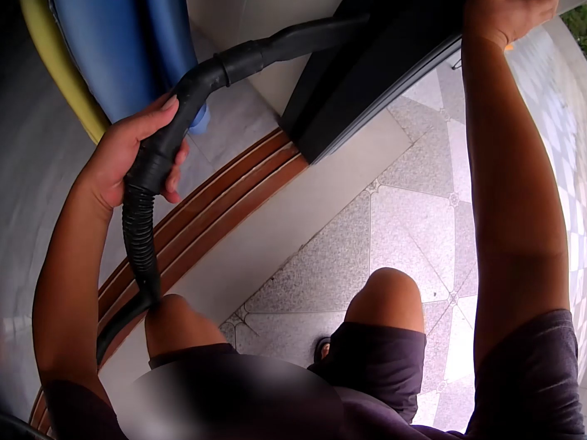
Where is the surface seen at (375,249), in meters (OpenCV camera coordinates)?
(0.270, 0.097, 0.816)

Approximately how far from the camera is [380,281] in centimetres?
46.7

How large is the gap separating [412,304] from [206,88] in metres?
0.487

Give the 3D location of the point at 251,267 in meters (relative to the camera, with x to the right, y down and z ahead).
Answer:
(-0.122, 0.133, 0.712)

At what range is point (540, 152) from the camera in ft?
0.459

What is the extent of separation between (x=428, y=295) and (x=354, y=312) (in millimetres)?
530

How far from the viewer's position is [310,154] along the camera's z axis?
736 millimetres

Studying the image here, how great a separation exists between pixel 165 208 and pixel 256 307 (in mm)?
381

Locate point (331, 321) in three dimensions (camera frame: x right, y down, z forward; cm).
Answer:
(11.2, 31.4, 74.8)

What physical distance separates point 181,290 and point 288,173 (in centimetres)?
45.6

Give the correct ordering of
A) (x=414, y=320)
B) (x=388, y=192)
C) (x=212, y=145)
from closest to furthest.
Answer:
(x=414, y=320)
(x=212, y=145)
(x=388, y=192)

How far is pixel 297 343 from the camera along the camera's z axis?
0.709 meters

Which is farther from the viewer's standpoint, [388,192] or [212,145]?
[388,192]

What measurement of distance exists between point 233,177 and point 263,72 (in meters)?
0.343

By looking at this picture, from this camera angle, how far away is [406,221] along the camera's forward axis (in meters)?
0.855

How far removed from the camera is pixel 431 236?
2.863 feet

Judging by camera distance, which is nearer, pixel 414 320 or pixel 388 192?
pixel 414 320

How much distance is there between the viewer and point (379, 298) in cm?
44.6

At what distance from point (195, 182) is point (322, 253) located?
432 mm

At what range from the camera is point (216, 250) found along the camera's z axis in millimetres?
693

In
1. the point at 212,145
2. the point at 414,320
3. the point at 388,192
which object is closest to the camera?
the point at 414,320

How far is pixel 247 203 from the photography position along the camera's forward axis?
0.717 meters
